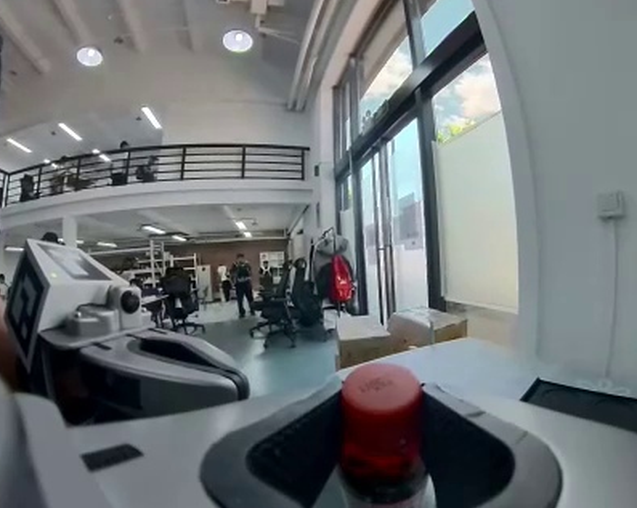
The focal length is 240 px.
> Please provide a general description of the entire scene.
The photo shows a spacious, bright indoor workspace with office chairs, tall windows and an upper level bordered by a dark railing. In the foreground, a gripper is positioned around an object above a white surface, and another grey and white device is visible on the left. People can be seen in the background.
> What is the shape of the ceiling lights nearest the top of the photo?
They are round.
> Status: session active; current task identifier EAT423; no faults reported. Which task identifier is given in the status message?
The identifier is EAT423.
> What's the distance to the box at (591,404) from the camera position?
Roughly 0.2 m
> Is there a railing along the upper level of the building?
Yes, there is.
